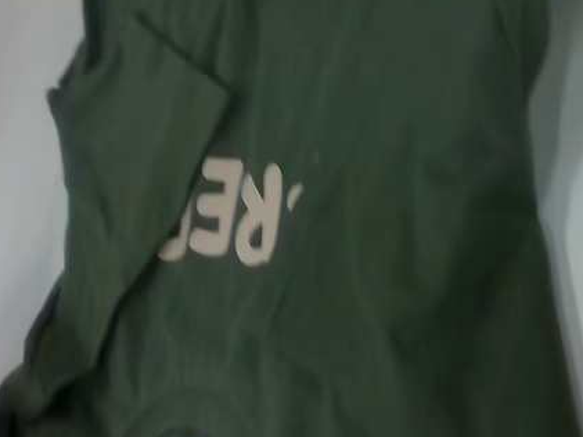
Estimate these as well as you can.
Under 0.2 meters from the camera, pixel (544, 78)?
A) Yes B) No
B) No
Tell me the distance from the viewpoint to pixel (49, 134).
A) 0.45 meters B) 0.18 meters C) 0.71 meters D) 0.29 meters
C) 0.71 meters
Depth reading at pixel (269, 208)?
A) 0.21 meters B) 0.42 meters C) 0.59 meters D) 0.29 meters
B) 0.42 meters
